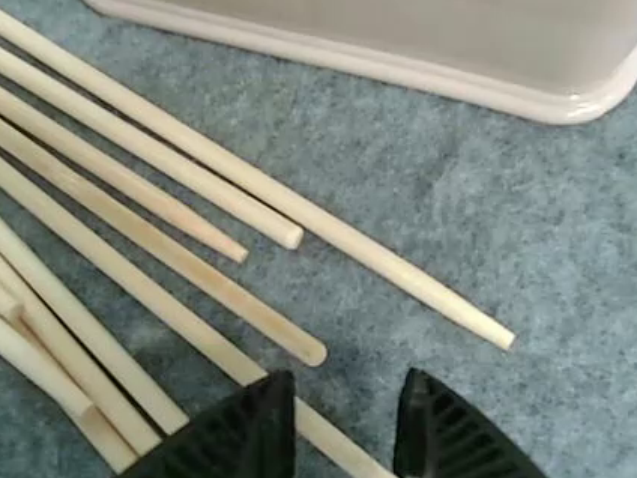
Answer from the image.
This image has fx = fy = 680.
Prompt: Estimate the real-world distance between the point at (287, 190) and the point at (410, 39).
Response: approx. 4.2cm

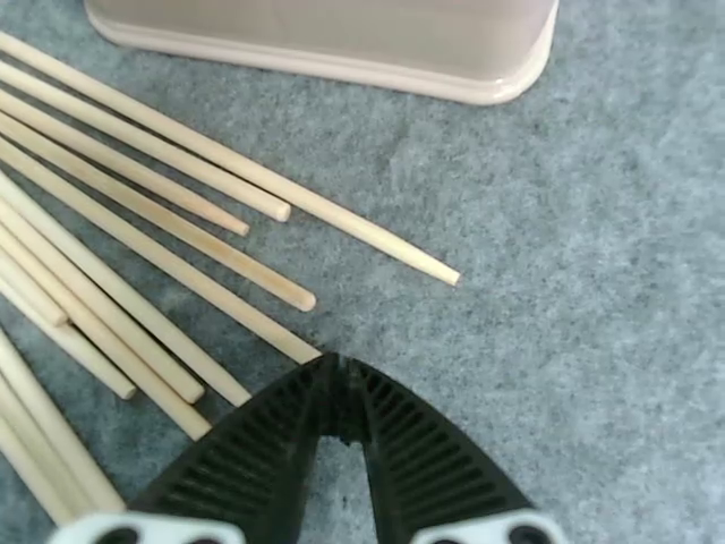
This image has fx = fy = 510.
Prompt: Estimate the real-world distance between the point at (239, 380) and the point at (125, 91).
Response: approx. 9.6cm

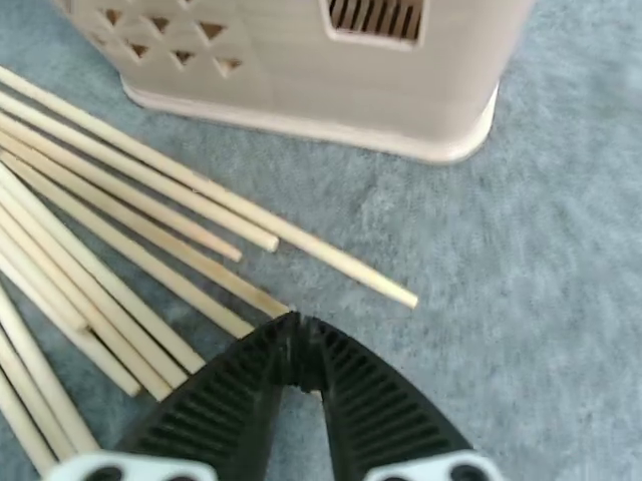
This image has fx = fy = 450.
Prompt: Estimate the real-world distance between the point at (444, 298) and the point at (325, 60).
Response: approx. 8.2cm

